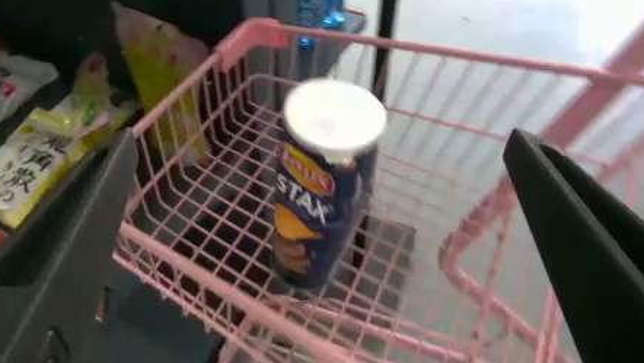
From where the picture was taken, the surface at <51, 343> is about eight centimetres away.
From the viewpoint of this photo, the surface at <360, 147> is twenty-nine centimetres away.
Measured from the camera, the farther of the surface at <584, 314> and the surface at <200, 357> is the surface at <200, 357>.
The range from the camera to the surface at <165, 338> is eighty-five centimetres.
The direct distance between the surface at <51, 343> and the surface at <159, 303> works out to eighty-eight centimetres.
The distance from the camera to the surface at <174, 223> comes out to sixty centimetres.
